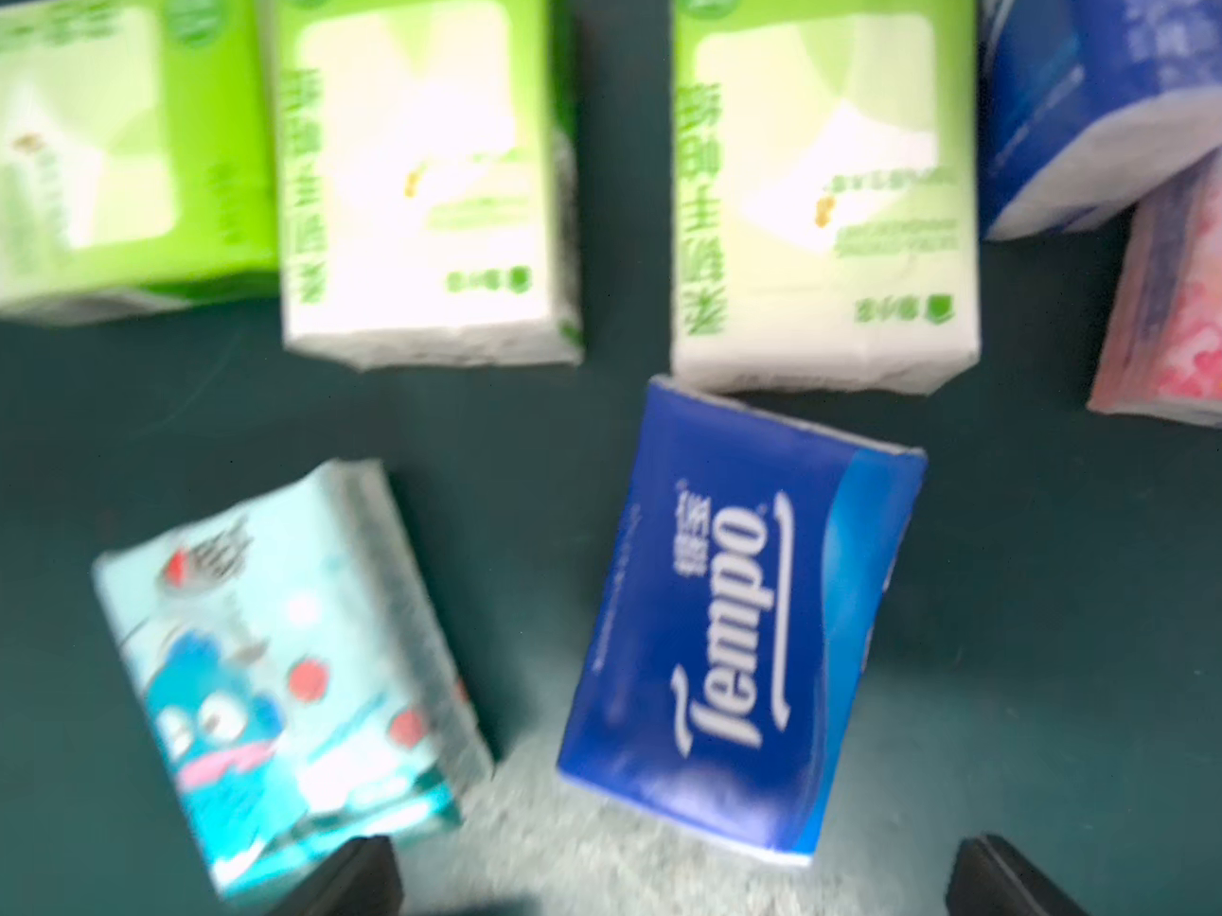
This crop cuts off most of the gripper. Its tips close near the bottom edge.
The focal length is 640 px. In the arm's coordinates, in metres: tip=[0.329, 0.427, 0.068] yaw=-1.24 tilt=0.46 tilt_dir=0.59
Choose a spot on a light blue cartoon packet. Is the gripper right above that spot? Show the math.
Light blue cartoon packet: at (290, 664)
Spot straight below the gripper: (688, 835)
Offset right in the picture ≈ -0.077 m
Offset up in the picture ≈ 0.024 m
Picture right, in the arm's axes = (cos(yaw), sin(yaw)) = (cos(-1.24), sin(-1.24)) = (0.325, -0.946)
Picture up, in the arm's axes = (-sin(yaw), cos(yaw)) = (0.946, 0.325)
Move = offset right * picture right + offset up * picture up = -0.077 * (0.325, -0.946) + 0.024 * (0.946, 0.325) = (-0.002, 0.081) m
Goal = tip + move = (0.329, 0.427) + (-0.002, 0.081) = (0.327, 0.508) m
Distance to move = sqrt((-0.002)^2 + 0.081^2) = 0.081 m
Lined up (within 0.02 m)? 0.081 >= 0.02, so no
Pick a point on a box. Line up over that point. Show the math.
Box: at (94, 100)
Spot straight below the gripper: (688, 835)
Offset right in the picture ≈ -0.114 m
Offset up in the picture ≈ 0.126 m
Picture right, in the arm's axes = (cos(yaw), sin(yaw)) = (cos(-1.24), sin(-1.24)) = (0.325, -0.946)
Picture up, in the arm's axes = (-sin(yaw), cos(yaw)) = (0.946, 0.325)
Move = offset right * picture right + offset up * picture up = -0.114 * (0.325, -0.946) + 0.126 * (0.946, 0.325) = (0.082, 0.149) m
Goal = tip + move = (0.329, 0.427) + (0.082, 0.149) = (0.411, 0.576) m
Distance to move = sqrt(0.082^2 + 0.149^2) = 0.170 m
Lined up before moving (within 0.02 m)? 0.170 >= 0.02, so no
